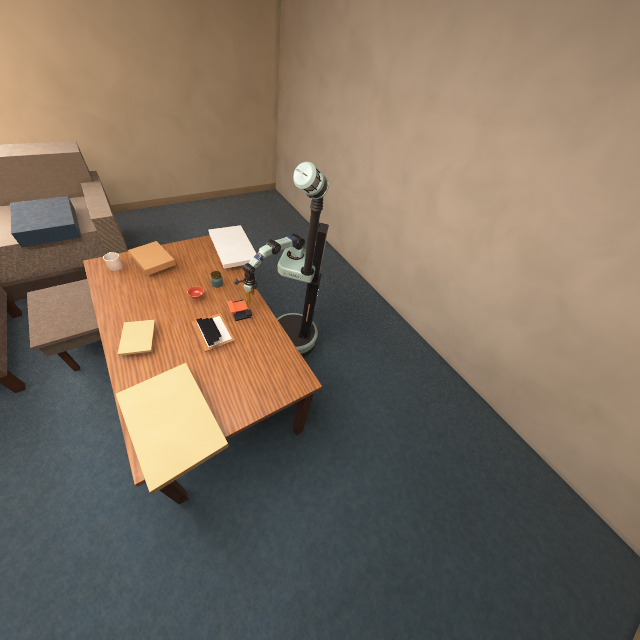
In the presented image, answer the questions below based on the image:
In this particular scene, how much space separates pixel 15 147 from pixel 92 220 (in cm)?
96.0

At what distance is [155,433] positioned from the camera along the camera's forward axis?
1.281 m

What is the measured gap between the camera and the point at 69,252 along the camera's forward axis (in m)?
2.557

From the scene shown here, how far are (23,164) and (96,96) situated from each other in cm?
102.7

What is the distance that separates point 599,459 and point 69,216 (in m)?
4.474

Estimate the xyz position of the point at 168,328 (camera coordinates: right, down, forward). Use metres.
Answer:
(-0.910, 0.051, 1.729)

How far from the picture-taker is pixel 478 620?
1.667 m

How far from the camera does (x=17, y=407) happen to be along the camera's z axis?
204.3 cm

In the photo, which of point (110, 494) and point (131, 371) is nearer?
point (131, 371)

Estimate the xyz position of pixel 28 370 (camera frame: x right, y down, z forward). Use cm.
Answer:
(-225.0, 39.0, 222.2)

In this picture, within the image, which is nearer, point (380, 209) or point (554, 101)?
point (554, 101)

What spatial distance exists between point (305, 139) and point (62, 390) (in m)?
3.570

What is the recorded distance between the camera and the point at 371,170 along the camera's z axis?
9.356 feet

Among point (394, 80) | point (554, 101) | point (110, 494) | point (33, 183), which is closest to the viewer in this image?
point (554, 101)

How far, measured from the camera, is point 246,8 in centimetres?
301.5

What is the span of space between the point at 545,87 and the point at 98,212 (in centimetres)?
333.7

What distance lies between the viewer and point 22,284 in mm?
2488

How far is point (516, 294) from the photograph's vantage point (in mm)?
2098

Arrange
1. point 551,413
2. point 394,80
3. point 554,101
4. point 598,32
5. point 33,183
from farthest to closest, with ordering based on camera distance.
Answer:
point 33,183, point 394,80, point 551,413, point 554,101, point 598,32

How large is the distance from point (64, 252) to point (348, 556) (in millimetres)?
3266

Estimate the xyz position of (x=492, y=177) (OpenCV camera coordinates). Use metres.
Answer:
(1.182, -0.976, 1.973)

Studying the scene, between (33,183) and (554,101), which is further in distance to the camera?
(33,183)

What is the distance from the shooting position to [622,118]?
140.8 cm
